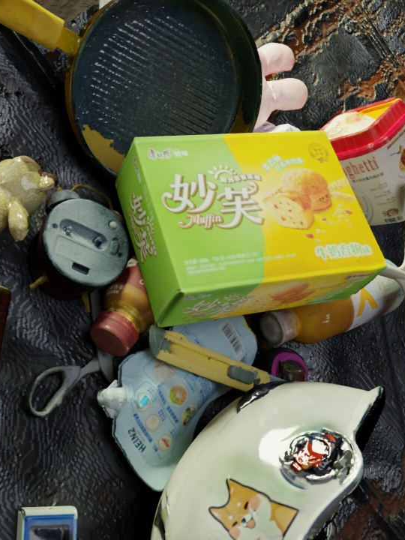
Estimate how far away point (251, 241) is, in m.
0.593
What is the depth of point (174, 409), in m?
0.631
